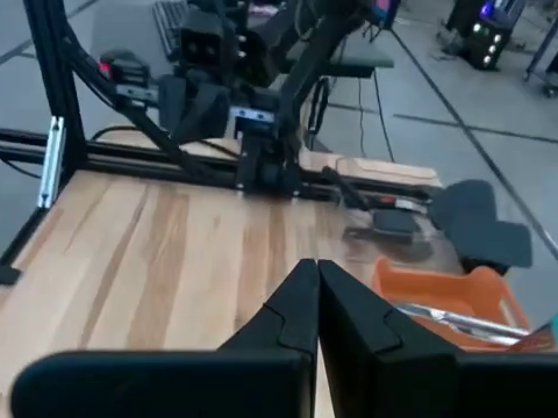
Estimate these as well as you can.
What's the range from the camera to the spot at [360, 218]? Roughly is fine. 70 cm.
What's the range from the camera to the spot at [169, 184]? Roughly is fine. 72 cm.
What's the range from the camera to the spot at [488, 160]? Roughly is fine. 291 cm.
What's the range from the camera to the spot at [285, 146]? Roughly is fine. 68 cm.
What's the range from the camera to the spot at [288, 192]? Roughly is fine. 74 cm.
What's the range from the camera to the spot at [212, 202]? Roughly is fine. 70 cm.
